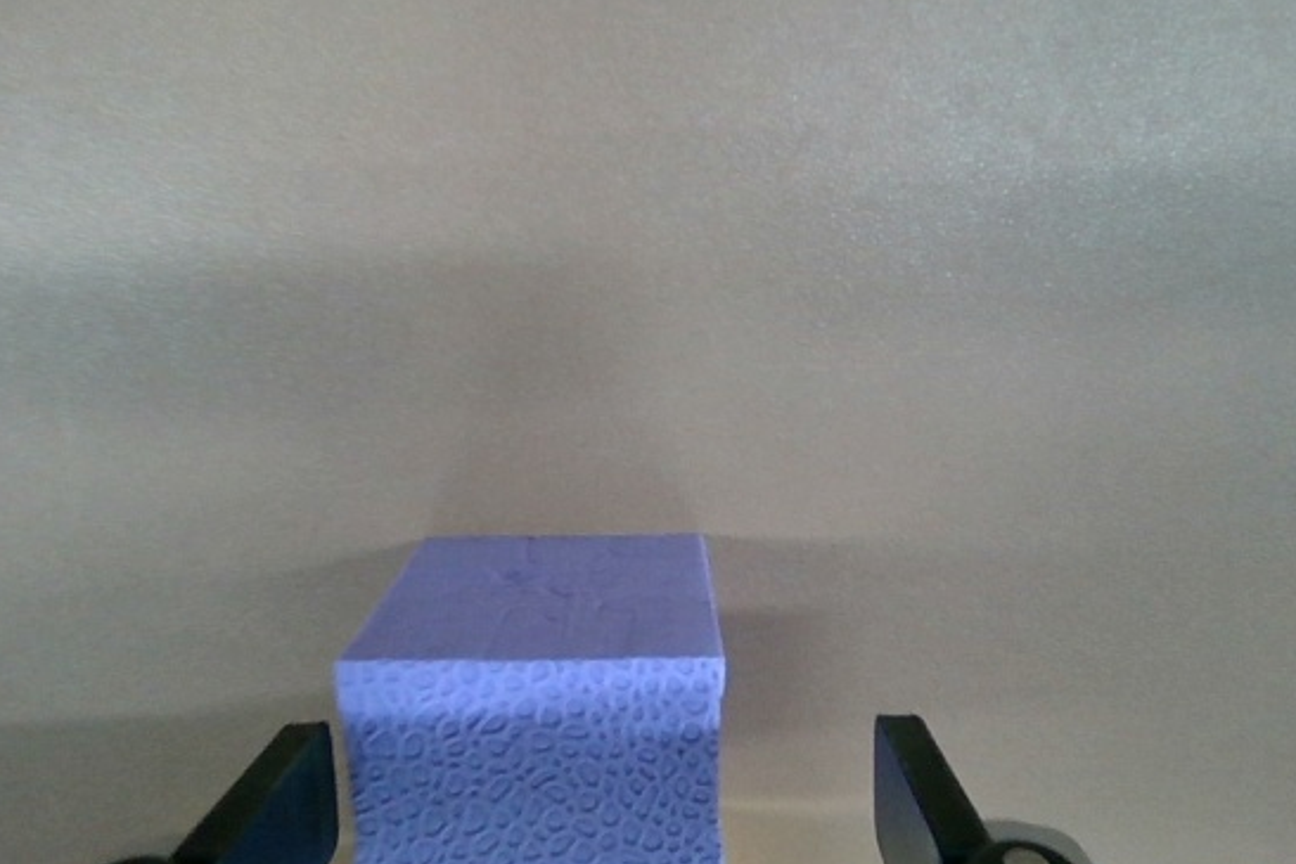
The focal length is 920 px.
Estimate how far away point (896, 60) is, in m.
0.18
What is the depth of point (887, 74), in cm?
17.9
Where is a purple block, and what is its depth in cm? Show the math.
Location: (531, 682)
Opposite edges: (350, 753), (717, 750)
Size in the image = sqrt((717 - 350)^2 + (753 - 750)^2) = 367 px
Actual size: about 5.5 cm
Depth = focal length * actual size / size in the image = 920 * 5.5 / 367 = 13.8 cm
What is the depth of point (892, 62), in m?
0.18
